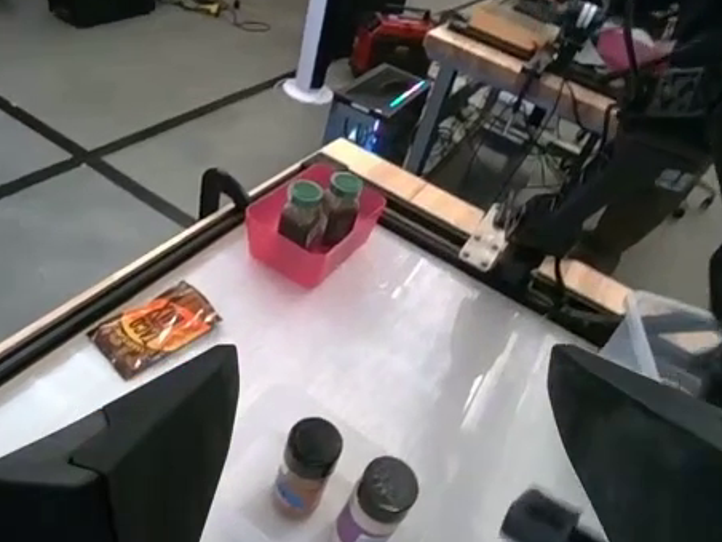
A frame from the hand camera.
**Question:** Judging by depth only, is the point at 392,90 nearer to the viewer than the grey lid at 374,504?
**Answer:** no

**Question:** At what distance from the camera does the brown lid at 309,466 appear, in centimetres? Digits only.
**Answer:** 39.8

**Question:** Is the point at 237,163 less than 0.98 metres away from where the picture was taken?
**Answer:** no

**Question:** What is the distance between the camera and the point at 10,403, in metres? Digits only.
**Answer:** 0.476

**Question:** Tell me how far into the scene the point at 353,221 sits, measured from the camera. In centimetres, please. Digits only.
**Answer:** 71.8

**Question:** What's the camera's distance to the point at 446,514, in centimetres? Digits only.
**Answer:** 50.4

